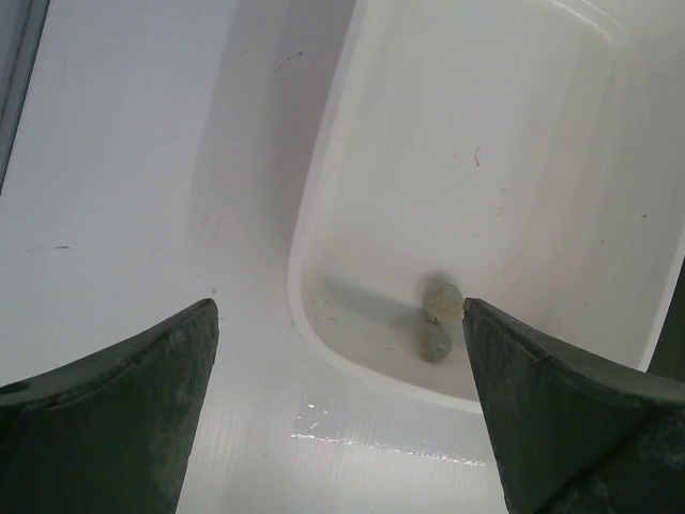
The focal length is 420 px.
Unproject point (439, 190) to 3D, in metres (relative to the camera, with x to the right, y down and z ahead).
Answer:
(0.078, -0.056, 0.347)

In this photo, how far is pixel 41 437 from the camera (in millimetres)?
63

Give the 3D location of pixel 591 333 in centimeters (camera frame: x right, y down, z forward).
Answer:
(20.3, 6.3, 34.2)

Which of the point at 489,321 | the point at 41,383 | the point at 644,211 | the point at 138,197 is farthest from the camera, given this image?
the point at 644,211

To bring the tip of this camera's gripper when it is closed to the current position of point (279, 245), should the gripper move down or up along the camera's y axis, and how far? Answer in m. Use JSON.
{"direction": "up", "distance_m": 0.028}

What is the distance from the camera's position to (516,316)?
0.365 metres

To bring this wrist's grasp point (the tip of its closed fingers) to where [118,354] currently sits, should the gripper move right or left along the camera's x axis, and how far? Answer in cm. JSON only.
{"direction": "left", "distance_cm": 5.0}

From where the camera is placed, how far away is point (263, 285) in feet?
1.071

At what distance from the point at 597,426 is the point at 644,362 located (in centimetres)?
28.9

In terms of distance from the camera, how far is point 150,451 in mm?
97

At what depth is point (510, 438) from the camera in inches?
4.31

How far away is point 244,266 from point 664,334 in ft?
1.146

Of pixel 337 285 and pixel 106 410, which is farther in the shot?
pixel 337 285

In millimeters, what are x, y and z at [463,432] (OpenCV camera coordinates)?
(103, 152, 362)

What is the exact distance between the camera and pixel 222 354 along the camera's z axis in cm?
32.3

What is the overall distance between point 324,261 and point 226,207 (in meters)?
0.087

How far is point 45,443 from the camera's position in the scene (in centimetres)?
6.4

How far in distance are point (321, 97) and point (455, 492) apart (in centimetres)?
35.4

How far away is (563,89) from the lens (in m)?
0.362

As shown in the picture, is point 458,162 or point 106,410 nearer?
point 106,410

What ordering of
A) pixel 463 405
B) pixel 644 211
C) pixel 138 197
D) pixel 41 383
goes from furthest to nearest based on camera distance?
1. pixel 644 211
2. pixel 138 197
3. pixel 463 405
4. pixel 41 383

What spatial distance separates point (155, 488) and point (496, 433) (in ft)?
0.300

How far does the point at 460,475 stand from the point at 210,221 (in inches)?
11.97

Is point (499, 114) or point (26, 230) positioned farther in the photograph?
point (499, 114)

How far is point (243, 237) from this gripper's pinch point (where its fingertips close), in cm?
19.2

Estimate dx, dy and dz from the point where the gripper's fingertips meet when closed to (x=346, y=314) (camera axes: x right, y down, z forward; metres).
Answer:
(0.003, 0.027, 0.185)

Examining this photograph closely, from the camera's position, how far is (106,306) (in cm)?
30.7
